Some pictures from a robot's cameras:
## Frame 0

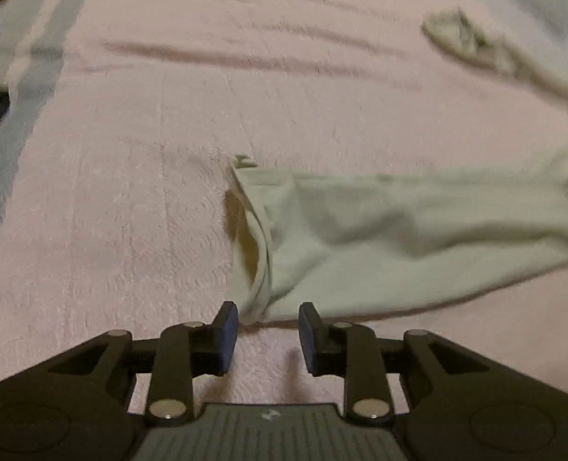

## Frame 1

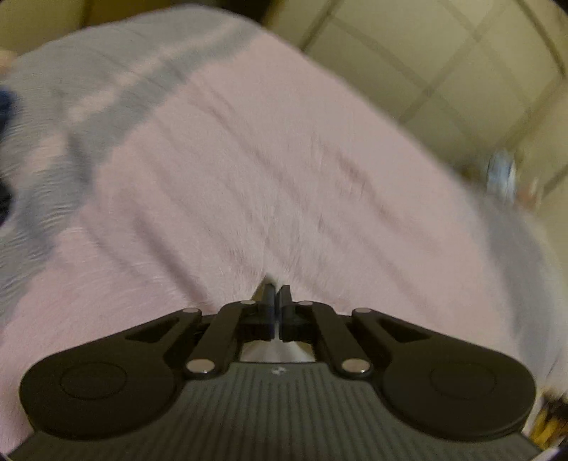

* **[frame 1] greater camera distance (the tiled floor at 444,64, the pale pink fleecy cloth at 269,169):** the tiled floor
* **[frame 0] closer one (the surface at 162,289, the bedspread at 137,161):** the surface at 162,289
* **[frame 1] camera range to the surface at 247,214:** 250mm
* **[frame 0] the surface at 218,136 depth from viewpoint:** 248mm
